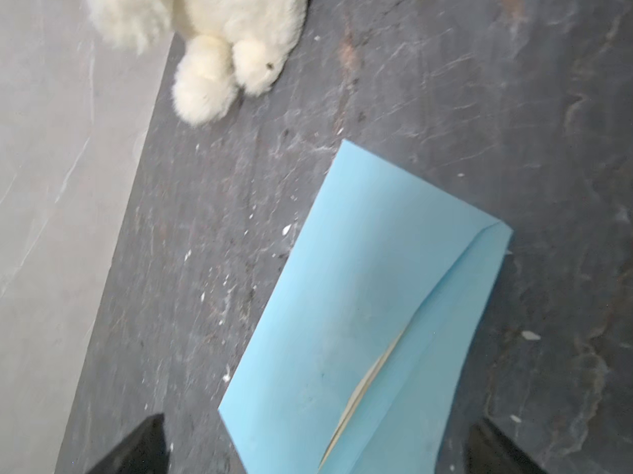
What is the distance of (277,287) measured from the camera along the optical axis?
0.249 meters

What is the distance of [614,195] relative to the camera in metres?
0.127

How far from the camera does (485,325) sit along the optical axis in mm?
152

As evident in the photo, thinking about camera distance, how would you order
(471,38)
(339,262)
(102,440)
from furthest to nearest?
(102,440) → (339,262) → (471,38)

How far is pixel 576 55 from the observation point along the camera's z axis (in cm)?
14.0

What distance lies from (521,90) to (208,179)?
273 millimetres

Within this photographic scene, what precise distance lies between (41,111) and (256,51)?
34.1cm

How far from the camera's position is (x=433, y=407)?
163 millimetres

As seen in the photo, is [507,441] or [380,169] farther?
[380,169]

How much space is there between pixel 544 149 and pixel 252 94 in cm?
23.6

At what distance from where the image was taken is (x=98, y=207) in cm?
50.2

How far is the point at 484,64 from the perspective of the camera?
0.544 feet

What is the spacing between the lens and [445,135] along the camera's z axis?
176 mm

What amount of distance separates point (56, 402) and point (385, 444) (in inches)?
24.90

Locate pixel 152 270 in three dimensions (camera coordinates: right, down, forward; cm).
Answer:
(-19.4, 3.7, 40.5)

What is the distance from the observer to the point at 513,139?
153 millimetres

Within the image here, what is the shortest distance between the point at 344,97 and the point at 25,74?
414 millimetres

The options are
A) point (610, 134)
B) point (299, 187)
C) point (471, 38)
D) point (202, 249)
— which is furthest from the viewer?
point (202, 249)

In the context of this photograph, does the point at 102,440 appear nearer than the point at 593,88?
No

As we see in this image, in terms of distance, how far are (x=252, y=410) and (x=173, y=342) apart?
0.141m

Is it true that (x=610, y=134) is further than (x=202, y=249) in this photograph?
No

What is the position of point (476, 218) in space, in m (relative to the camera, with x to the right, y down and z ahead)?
(0.075, -0.008, 0.160)

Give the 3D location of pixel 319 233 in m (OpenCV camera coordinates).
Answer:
(0.002, -0.002, 0.227)
